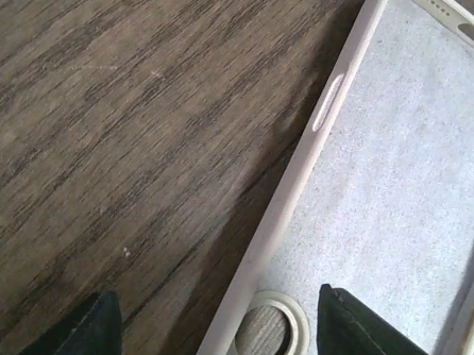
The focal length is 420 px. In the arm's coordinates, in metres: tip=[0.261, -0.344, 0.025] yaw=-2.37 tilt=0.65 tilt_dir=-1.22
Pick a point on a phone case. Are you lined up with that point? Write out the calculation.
Phone case: at (398, 207)
Where the gripper would land if it went straight down: (203, 304)
Gap right in the image ≈ 0.059 m
Gap up in the image ≈ 0.025 m
Image right, in the arm's axes = (cos(yaw), sin(yaw)) = (cos(-2.37), sin(-2.37)) = (-0.717, -0.697)
Image up, in the arm's axes = (-sin(yaw), cos(yaw)) = (0.697, -0.717)
Move = gap right × image right + gap up × image up = 0.059 × (-0.717, -0.697) + 0.025 × (0.697, -0.717) = (-0.025, -0.059) m
Target = tip + move = (0.261, -0.344) + (-0.025, -0.059) = (0.236, -0.403) m
Distance to move = √((-0.025)² + (-0.059)²) = 0.064 m
Lined up (within 0.02 m)? 0.064 ≥ 0.02, so no
